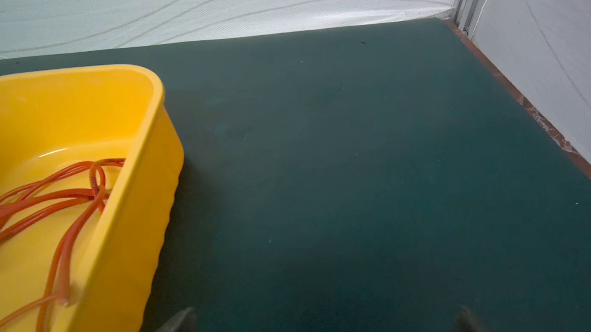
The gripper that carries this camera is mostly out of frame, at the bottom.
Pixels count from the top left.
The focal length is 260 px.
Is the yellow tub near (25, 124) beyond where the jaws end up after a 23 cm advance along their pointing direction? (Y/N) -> N
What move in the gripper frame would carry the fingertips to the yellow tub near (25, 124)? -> It's 236 mm to the left, 28 mm up and 144 mm forward.
